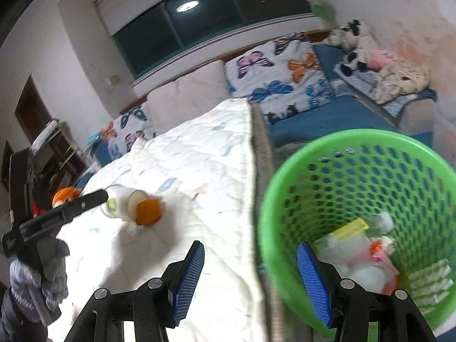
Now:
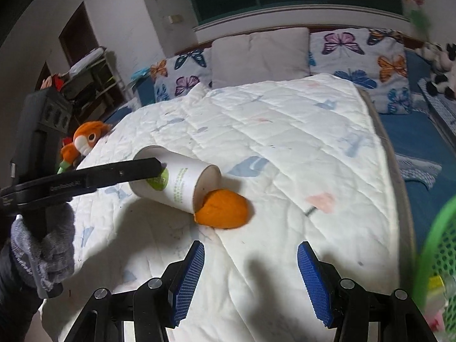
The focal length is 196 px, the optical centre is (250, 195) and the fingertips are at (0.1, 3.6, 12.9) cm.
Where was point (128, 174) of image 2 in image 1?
[87, 204]
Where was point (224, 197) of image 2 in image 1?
[147, 203]
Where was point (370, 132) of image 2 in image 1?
[246, 133]
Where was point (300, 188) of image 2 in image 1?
[192, 186]
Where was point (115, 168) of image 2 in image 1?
[78, 202]
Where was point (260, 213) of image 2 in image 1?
[169, 207]
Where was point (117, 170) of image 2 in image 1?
[80, 203]
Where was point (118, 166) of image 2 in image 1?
[79, 200]
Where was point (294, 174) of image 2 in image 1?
[189, 180]
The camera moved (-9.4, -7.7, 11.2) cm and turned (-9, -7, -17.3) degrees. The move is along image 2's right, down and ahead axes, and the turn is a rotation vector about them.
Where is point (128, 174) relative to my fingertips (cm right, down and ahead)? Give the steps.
In image 1: (87, 204)
Lens distortion: too large to triangulate
Estimated depth ≈ 14.6 cm
Right of the camera ≈ -10.6 cm
Down from the camera ≈ -1.9 cm
Offset = (right, down, depth) - fingertips = (-10.6, -1.9, 14.6) - (0.1, 3.6, 12.9) = (-10.7, -5.5, 1.7) cm
Would closing now pinch that exact spot? no
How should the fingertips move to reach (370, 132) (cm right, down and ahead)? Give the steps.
In image 1: (246, 133)
Lens distortion: too large to triangulate
Estimated depth ≈ 23.4 cm
Right of the camera ≈ 17.3 cm
Down from the camera ≈ -9.1 cm
Offset = (right, down, depth) - fingertips = (17.3, -9.1, 23.4) - (0.1, 3.6, 12.9) = (17.2, -12.7, 10.5) cm
Would closing now pinch that exact spot? no
